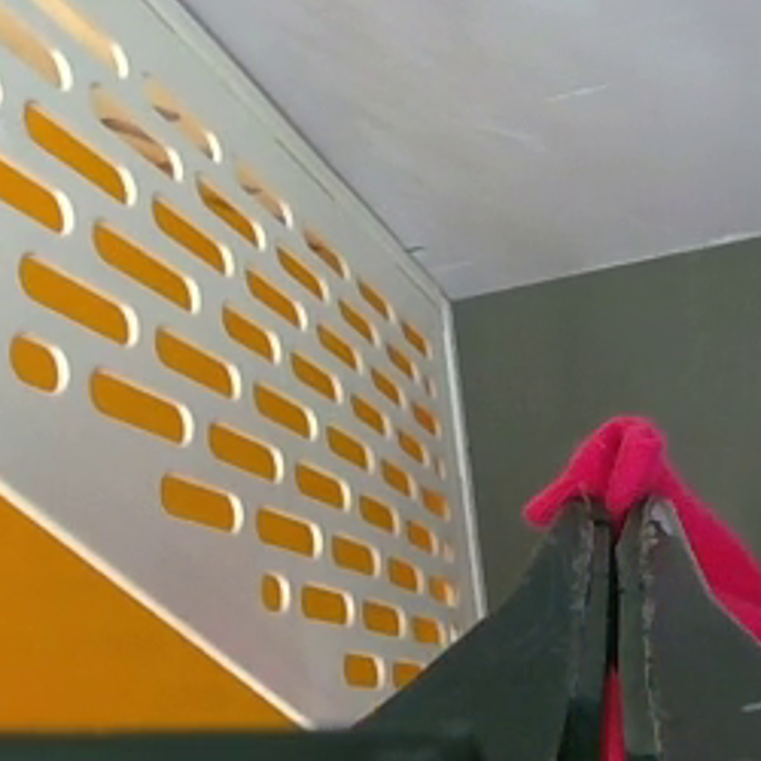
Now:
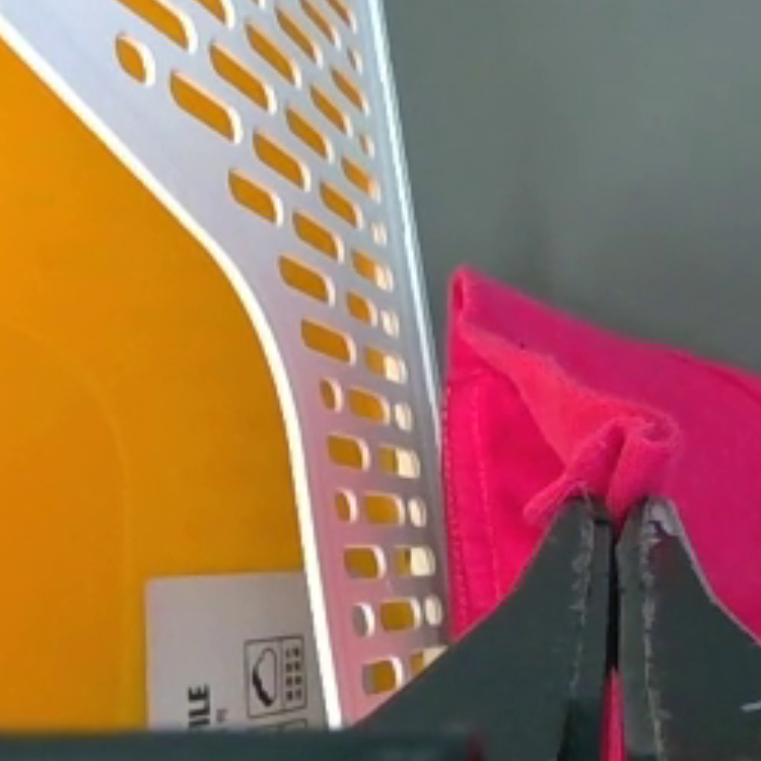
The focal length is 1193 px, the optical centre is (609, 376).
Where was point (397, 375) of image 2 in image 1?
out of view
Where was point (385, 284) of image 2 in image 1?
hidden
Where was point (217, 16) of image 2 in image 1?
[335, 499]
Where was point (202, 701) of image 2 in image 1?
out of view
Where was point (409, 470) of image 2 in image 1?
out of view
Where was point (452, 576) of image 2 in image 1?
out of view
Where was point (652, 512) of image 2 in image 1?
on the gripper
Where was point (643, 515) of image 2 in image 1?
on the gripper
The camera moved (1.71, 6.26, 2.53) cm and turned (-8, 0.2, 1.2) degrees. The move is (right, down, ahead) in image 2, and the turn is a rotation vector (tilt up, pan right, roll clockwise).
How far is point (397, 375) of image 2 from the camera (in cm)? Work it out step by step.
In image 1: out of view, so can't triangulate
Estimated depth: about 30.3 cm
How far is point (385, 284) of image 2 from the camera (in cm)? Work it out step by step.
In image 1: hidden, so can't triangulate
Estimated depth: about 30.6 cm
